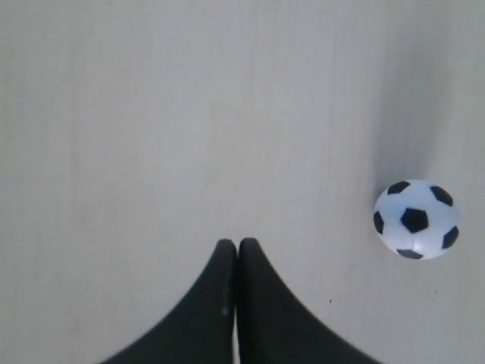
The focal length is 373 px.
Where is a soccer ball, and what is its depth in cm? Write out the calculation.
Location: (416, 218)
Opposite edges: (414, 259), (418, 179)
Size in pixels = √((418 - 414)² + (259 - 179)²) = 80 px
True size ≈ 3.3 cm
Depth = focal length × true size / size in pixels = 373 × 3.3 / 80 = 15.4 cm
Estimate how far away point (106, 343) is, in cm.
16.9
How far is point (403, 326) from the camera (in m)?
0.189
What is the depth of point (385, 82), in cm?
18.1
